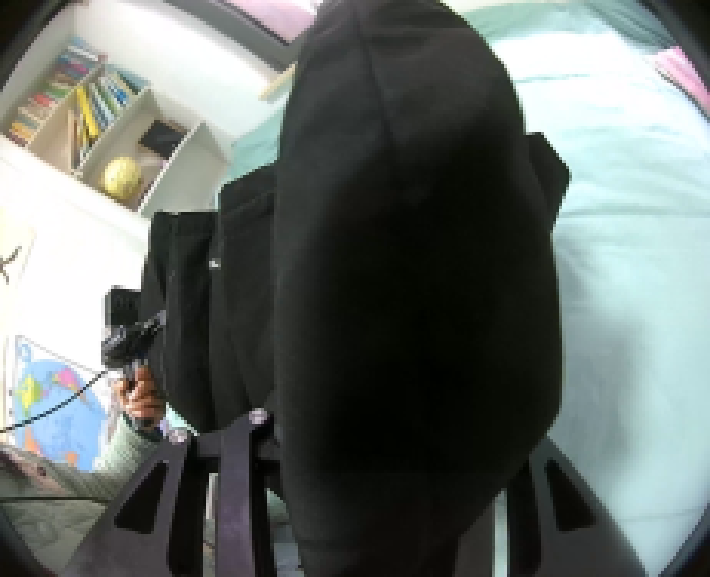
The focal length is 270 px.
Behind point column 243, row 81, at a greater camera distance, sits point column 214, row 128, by 25 cm.
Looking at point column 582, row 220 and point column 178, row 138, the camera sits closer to point column 582, row 220.
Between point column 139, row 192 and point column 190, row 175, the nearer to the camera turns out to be point column 139, row 192.
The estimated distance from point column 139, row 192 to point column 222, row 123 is 53 cm.
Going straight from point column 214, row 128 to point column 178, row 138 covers 19 cm.
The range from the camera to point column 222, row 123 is 101 cm.
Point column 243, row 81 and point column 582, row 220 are 121 cm apart.
